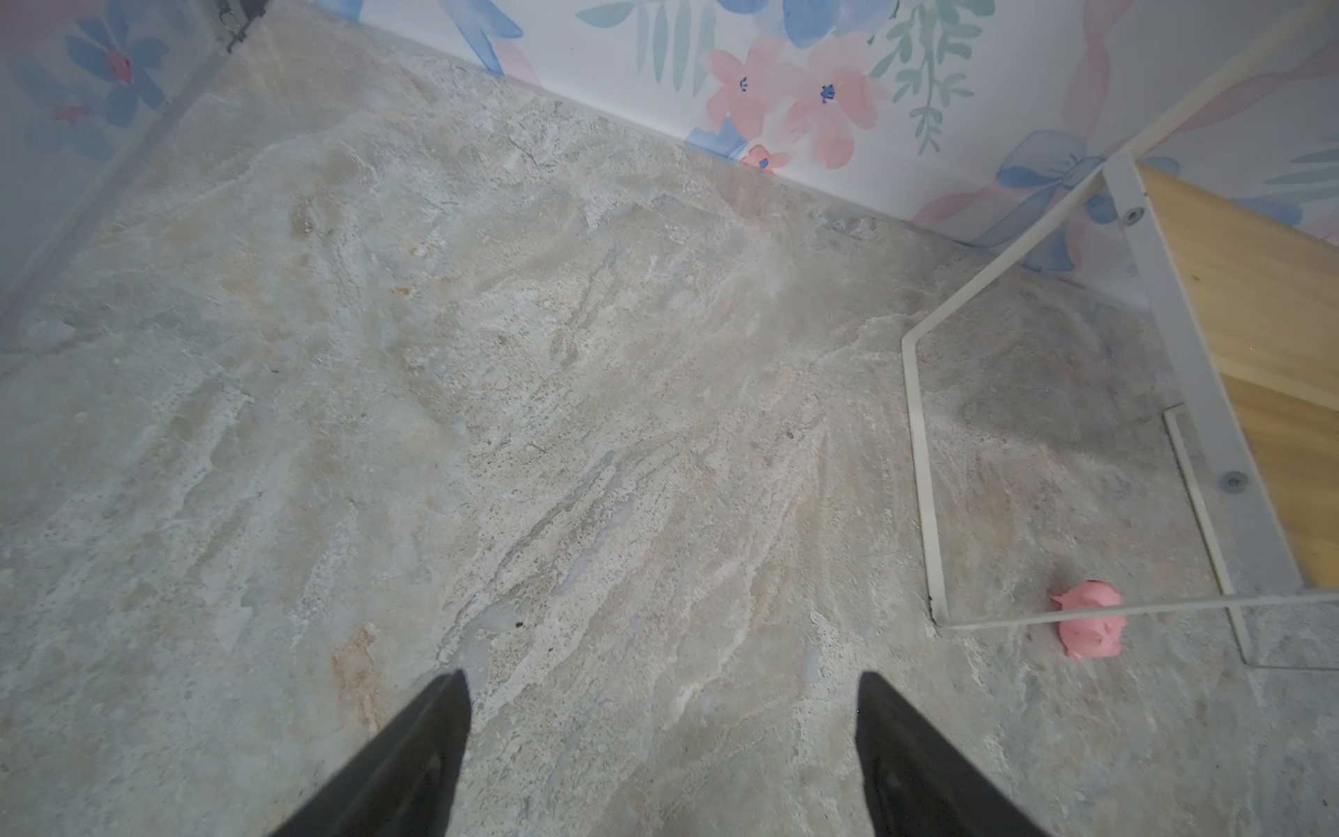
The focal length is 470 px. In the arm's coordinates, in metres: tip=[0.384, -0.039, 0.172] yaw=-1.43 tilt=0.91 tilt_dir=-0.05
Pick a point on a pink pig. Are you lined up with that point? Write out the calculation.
Pink pig: at (1090, 637)
Spot straight below the gripper: (575, 673)
Gap right in the image ≈ 0.325 m
Gap up in the image ≈ 0.015 m
Image right, in the arm's axes = (cos(yaw), sin(yaw)) = (cos(-1.43), sin(-1.43)) = (0.140, -0.990)
Image up, in the arm's axes = (-sin(yaw), cos(yaw)) = (0.990, 0.140)
Move = gap right × image right + gap up × image up = 0.325 × (0.140, -0.990) + 0.015 × (0.990, 0.140) = (0.060, -0.320) m
Target = tip + move = (0.384, -0.039) + (0.060, -0.320) = (0.444, -0.359) m
Distance to move = √(0.060² + (-0.320)²) = 0.326 m
Lined up (within 0.02 m)? 0.326 ≥ 0.02, so no
